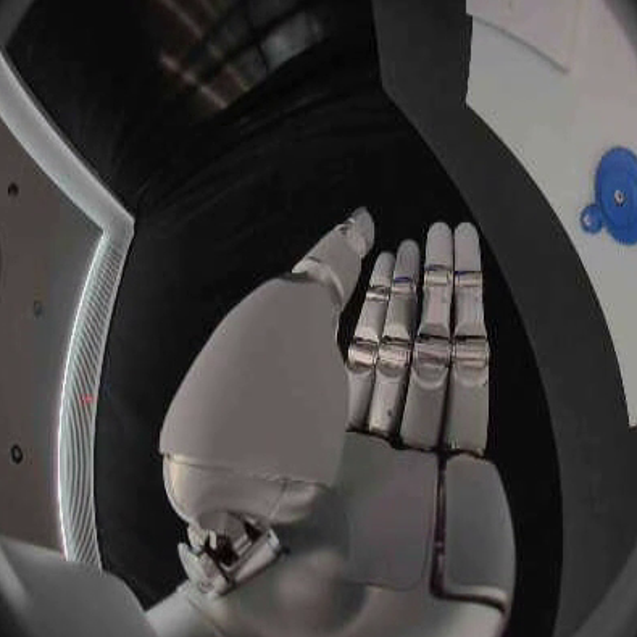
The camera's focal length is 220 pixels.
**Depth-wise, which is further back, point <152, 381> or point <191, 152>? Use a full sentence.**
Depth comparison of point <152, 381> and point <191, 152>: the farther is point <191, 152>.

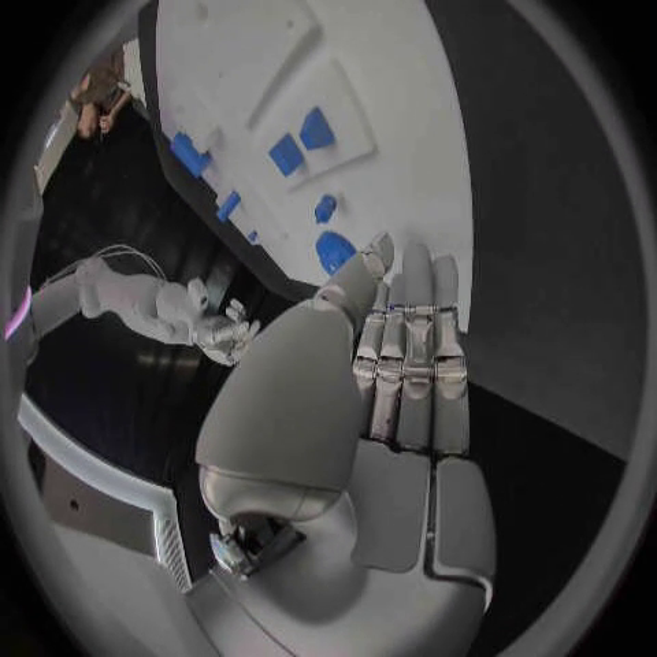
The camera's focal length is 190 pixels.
**Depth-wise, which is further back, point <379, 207> or point <288, 123>? Use a full sentence.**
Depth comparison of point <379, 207> and point <288, 123>: the farther is point <379, 207>.

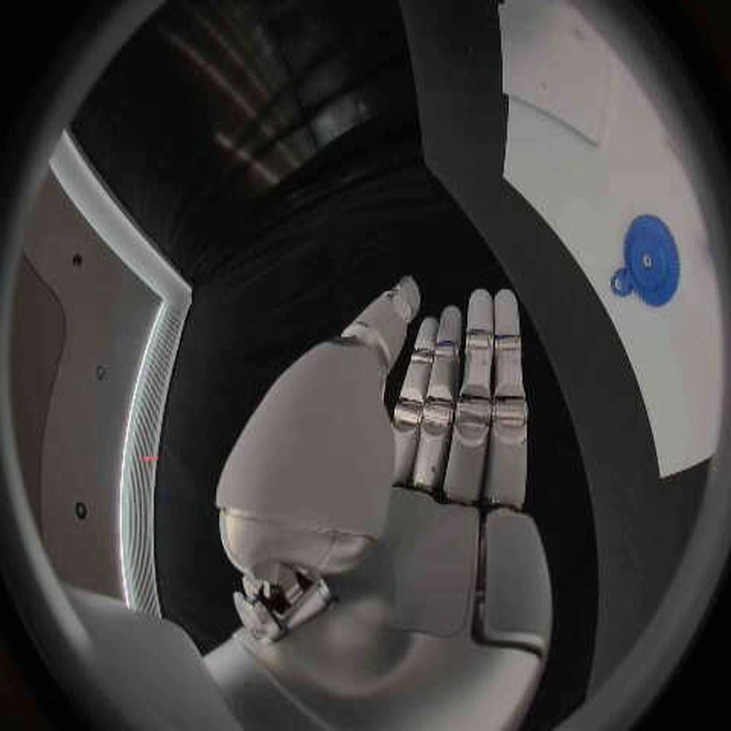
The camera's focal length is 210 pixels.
**Depth-wise, which is further back, point <221, 291> or point <448, 271>? Use a full sentence.**
Depth comparison of point <221, 291> and point <448, 271>: the farther is point <221, 291>.

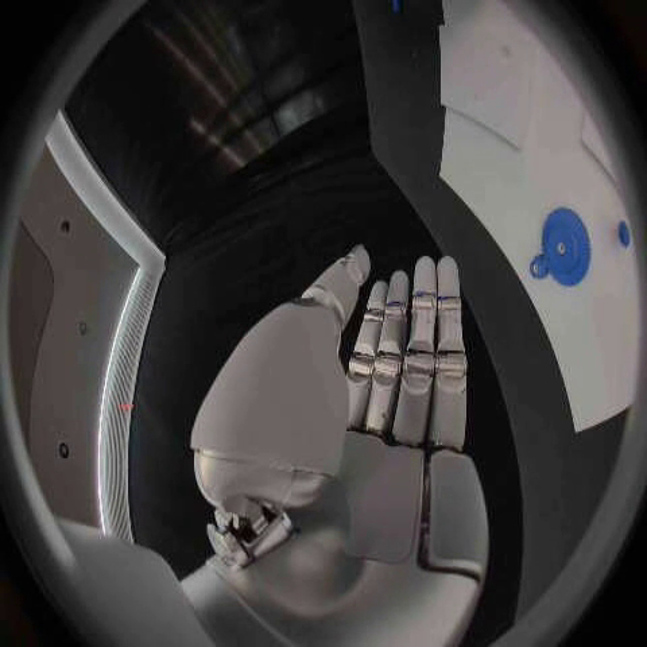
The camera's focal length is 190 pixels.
**Depth-wise, which is further back, point <178, 219> or point <174, 355>? Use a full sentence.**
Depth comparison of point <178, 219> and point <174, 355>: the farther is point <178, 219>.

